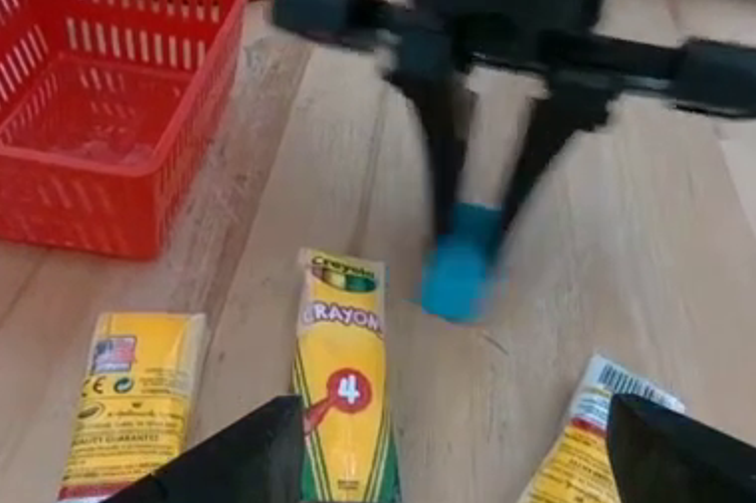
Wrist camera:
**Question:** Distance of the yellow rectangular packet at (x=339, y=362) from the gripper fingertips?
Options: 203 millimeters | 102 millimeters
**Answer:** 102 millimeters

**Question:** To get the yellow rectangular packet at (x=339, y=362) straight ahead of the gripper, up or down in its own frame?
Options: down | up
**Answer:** down

